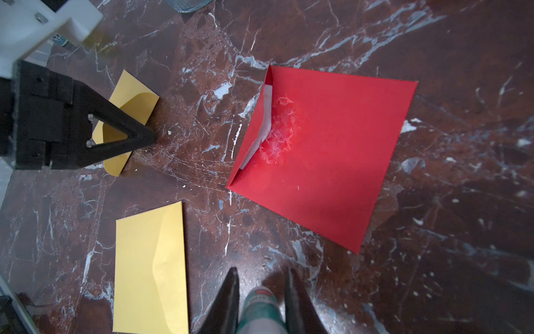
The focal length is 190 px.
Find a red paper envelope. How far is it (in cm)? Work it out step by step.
Pixel: (319, 140)
Opposite edges: (292, 220), (343, 74)
Span in the image = sqrt((343 - 292)^2 + (220 - 74)^2) = 155 px
Real span ≈ 10.9 cm
Distance from the camera = focal length * real span / span in the image = 190 * 10.9 / 155 = 13.4 cm
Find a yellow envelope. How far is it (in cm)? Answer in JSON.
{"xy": [151, 288], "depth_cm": 18.7}
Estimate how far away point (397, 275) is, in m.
0.110
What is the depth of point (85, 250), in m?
0.250
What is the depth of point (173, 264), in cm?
17.9
